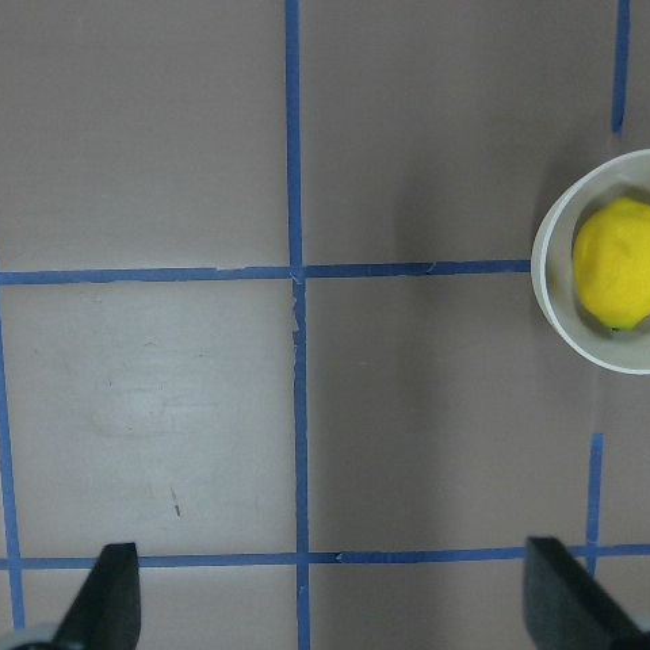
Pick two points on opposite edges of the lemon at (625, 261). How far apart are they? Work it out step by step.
True size ~ 9.4 cm
Edges: (625, 198), (625, 329)
Size in the image = 329 - 198 = 131 px
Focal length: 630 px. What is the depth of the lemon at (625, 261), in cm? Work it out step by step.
Depth = focal length * true size / size in the image = 630 * 9.4 / 131 = 45.2 cm
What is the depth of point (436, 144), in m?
0.476
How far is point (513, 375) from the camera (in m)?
0.504
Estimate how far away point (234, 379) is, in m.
0.504
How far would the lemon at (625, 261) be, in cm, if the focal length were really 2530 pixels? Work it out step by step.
Depth = focal length * true size / size in the image = 2530 * 9.4 / 131 = 181.5 cm
